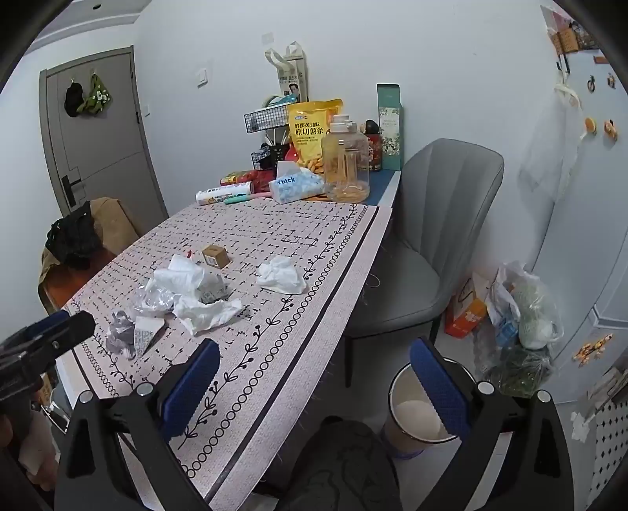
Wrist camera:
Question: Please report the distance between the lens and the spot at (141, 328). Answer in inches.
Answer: around 11 inches

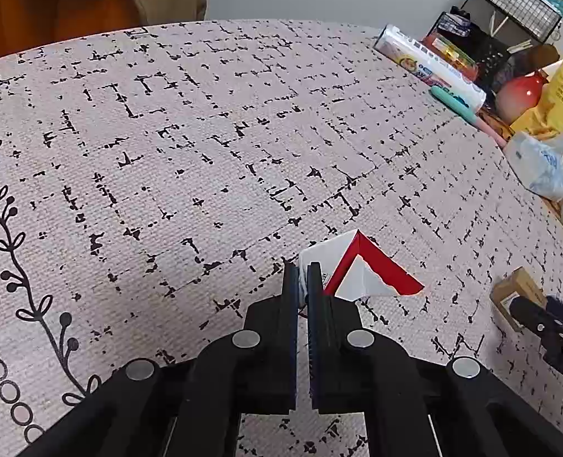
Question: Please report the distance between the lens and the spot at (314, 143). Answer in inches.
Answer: around 10 inches

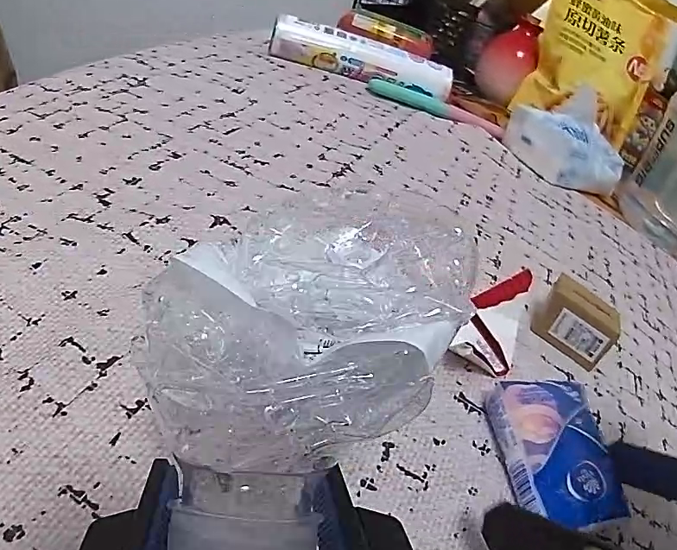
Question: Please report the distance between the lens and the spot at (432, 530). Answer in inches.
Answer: around 7 inches

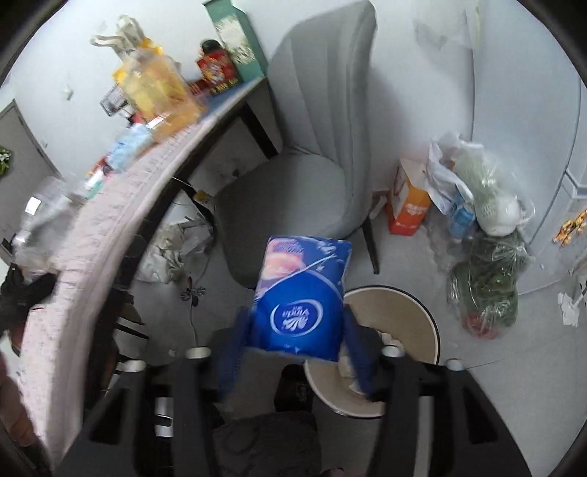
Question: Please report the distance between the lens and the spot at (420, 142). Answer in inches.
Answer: around 28 inches

